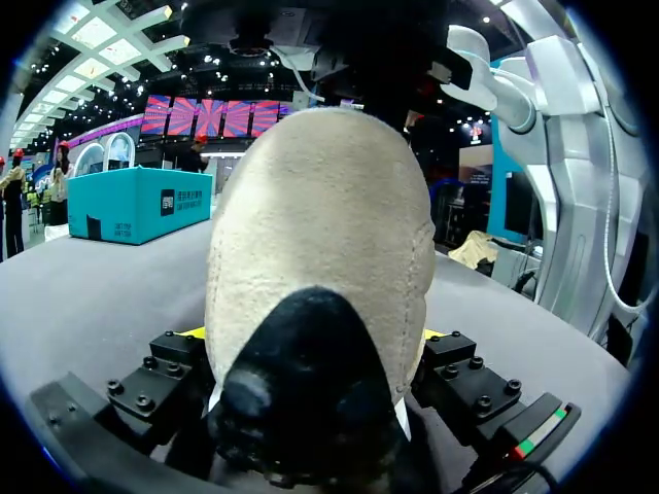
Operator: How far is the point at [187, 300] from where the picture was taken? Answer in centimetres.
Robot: ~16.9 centimetres
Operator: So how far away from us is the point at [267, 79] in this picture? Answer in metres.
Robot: ~4.057 metres
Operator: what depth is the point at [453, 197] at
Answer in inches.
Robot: ~159.3 inches
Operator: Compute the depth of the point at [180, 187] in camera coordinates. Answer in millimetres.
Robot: ~418 millimetres
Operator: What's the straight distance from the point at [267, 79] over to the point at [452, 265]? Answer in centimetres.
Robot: ~576.3 centimetres
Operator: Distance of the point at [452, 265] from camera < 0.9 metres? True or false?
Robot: True
